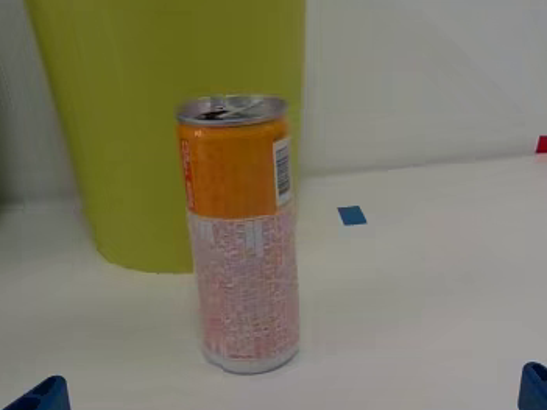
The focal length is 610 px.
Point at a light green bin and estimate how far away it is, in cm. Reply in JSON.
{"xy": [119, 19], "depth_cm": 33.9}
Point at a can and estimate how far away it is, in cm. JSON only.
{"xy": [236, 166], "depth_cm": 26.6}
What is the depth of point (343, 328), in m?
0.348
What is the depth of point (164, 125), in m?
0.369
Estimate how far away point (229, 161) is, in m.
0.265
